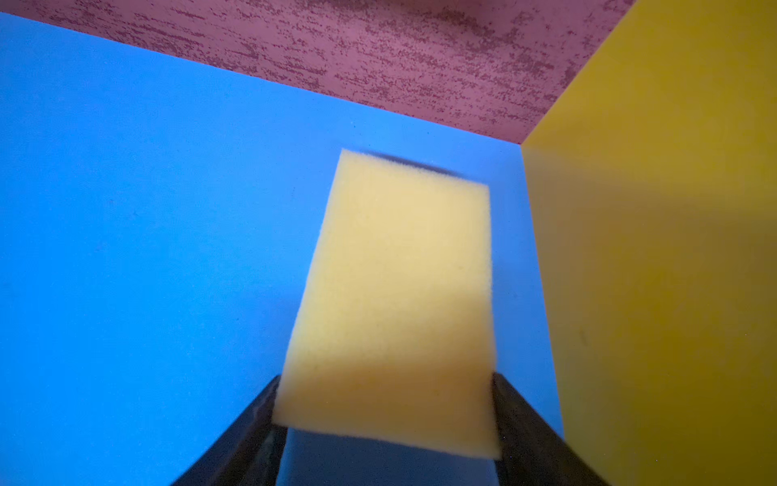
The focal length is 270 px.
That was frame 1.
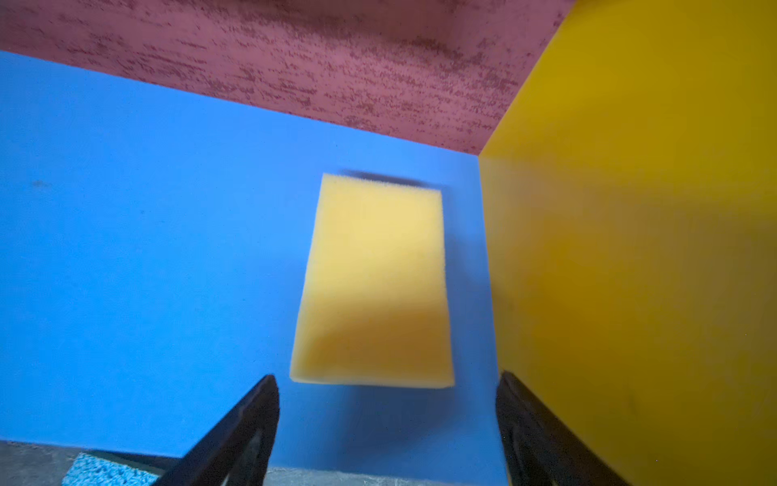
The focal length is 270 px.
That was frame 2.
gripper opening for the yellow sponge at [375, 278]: 7.0 cm.
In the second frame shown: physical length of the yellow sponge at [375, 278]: 9.9 cm.
